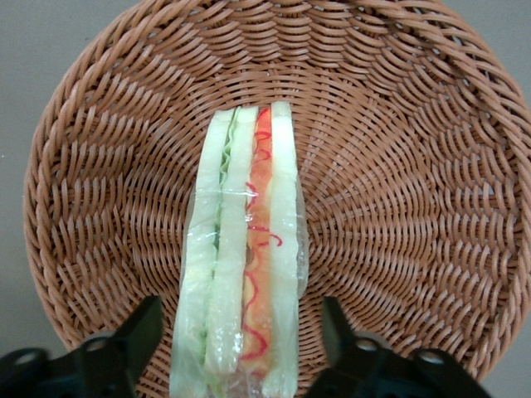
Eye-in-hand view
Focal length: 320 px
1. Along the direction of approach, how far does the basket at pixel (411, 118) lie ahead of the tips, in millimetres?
57 mm ahead.
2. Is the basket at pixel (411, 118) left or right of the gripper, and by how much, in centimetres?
For the basket at pixel (411, 118): 10.4 cm to the right.
